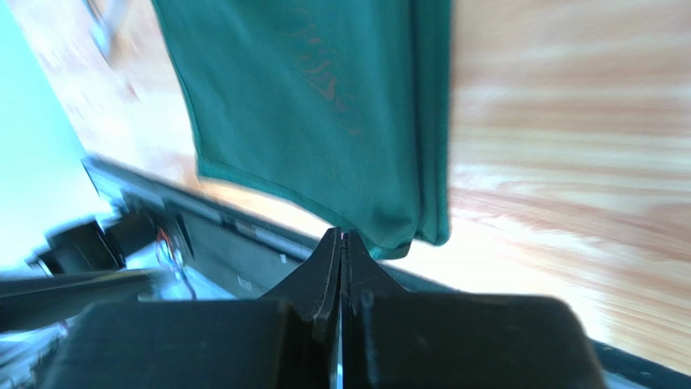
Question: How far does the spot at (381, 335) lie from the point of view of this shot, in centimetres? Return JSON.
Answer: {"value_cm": 3.1}

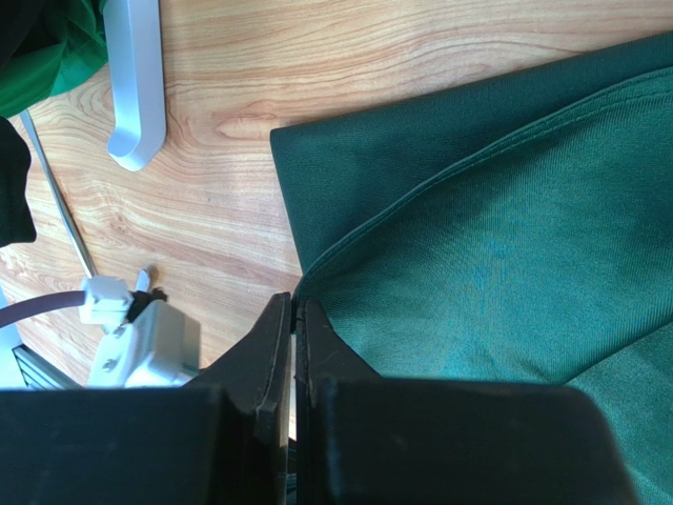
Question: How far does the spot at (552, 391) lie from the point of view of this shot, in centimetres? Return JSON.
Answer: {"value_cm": 3.5}

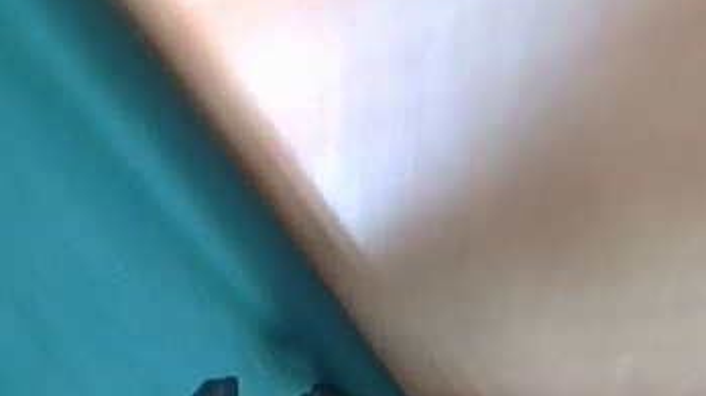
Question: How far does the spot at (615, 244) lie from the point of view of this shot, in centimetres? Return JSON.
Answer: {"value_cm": 12.3}

